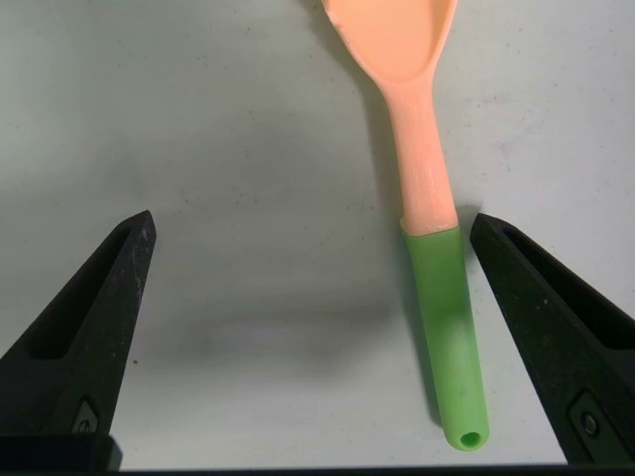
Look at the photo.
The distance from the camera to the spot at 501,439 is 15.3 cm.
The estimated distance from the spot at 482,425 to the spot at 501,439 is 2.1 cm.
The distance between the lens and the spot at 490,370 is 14.7 cm.
